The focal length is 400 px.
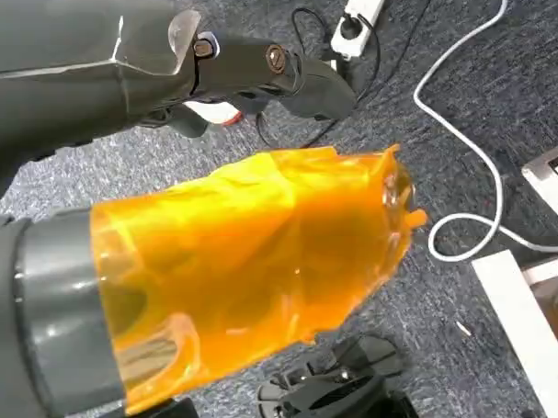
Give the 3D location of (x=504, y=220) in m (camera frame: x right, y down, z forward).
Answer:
(0.304, 0.016, 0.549)

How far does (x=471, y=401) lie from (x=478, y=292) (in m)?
0.14

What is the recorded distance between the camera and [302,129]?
670mm

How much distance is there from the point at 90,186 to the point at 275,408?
561 millimetres

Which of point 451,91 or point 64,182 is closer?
point 451,91

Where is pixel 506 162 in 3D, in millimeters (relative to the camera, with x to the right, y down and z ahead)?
(314, -65, 561)

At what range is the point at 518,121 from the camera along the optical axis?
1.860 ft

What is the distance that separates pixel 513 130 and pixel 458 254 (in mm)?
190

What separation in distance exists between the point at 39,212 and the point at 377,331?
732 mm

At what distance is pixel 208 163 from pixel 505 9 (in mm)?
528

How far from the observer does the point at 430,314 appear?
561 mm

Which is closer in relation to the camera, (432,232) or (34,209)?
(432,232)

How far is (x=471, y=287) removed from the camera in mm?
551

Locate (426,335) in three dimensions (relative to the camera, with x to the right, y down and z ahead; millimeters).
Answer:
(203, 176, 558)

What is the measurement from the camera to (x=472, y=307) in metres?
0.55

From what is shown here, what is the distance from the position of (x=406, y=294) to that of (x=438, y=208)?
0.435 feet

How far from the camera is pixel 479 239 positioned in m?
0.56

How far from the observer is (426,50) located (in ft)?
2.06

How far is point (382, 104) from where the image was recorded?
633 mm

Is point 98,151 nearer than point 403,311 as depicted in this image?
No

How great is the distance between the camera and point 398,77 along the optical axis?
633mm
